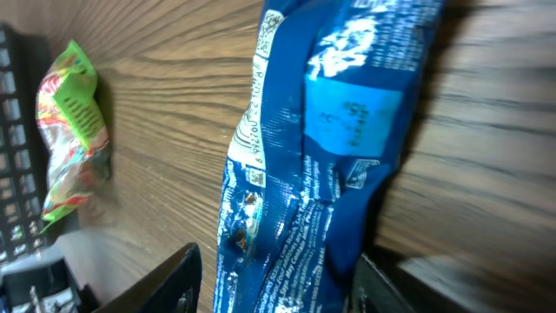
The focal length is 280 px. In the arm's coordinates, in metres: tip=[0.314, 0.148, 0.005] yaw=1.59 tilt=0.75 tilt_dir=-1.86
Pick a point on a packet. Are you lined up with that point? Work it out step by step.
Packet: pixel (70, 122)
Spot straight below the gripper: (274, 258)
Gap right in the picture ≈ -0.222 m
Gap up in the picture ≈ 0.030 m
Picture right, in the arm's axes = (cos(yaw), sin(yaw)) = (cos(1.59), sin(1.59)) = (-0.019, 1.000)
Picture up, in the arm's axes = (-sin(yaw), cos(yaw)) = (-1.000, -0.019)
Move = gap right × picture right + gap up × picture up = -0.222 × (-0.019, 1.000) + 0.030 × (-1.000, -0.019) = (-0.026, -0.223) m
Target = tip + move = (0.314, 0.148) + (-0.026, -0.223) = (0.288, -0.075) m
Distance to move = √((-0.026)² + (-0.223)²) = 0.225 m
Lined up (within 0.02 m)? 0.225 ≥ 0.02, so no
